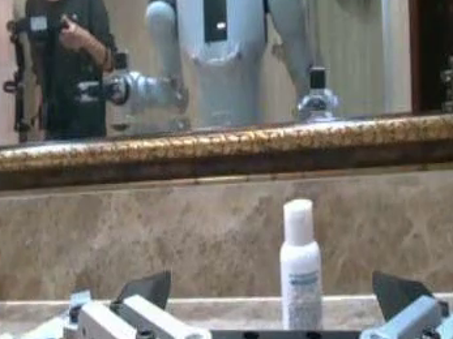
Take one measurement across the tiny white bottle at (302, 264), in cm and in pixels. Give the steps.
Real span ≈ 3.8 cm
Edge pixels: (280, 264), (321, 264)
Apparent span = 321 − 280 = 41 px
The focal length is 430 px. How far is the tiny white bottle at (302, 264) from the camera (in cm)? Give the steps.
Depth = focal length × real span ÷ apparent span = 430 × 3.8 ÷ 41 = 39.9 cm
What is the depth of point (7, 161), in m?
0.610
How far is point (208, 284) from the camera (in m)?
0.594
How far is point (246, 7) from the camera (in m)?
1.319
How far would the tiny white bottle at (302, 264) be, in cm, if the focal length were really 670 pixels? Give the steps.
Depth = focal length × real span ÷ apparent span = 670 × 3.8 ÷ 41 = 62.1 cm
